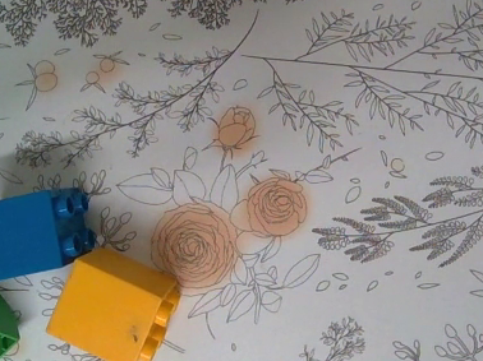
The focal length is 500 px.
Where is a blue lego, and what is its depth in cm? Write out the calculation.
Location: (24, 234)
Endpoints: (20, 195), (37, 272)
Span in the image = sqrt((37 - 20)^2 + (272 - 195)^2) = 79 px
Physical span ≈ 3.2 cm
Distance = focal length * physical span / span in the image = 500 * 3.2 / 79 = 20.3 cm
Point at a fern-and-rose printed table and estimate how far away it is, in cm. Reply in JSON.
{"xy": [398, 55], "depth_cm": 22.4}
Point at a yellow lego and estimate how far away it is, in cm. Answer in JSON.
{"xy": [114, 308], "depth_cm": 19.4}
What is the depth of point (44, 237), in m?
0.198
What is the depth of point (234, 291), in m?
0.222
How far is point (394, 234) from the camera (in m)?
0.219
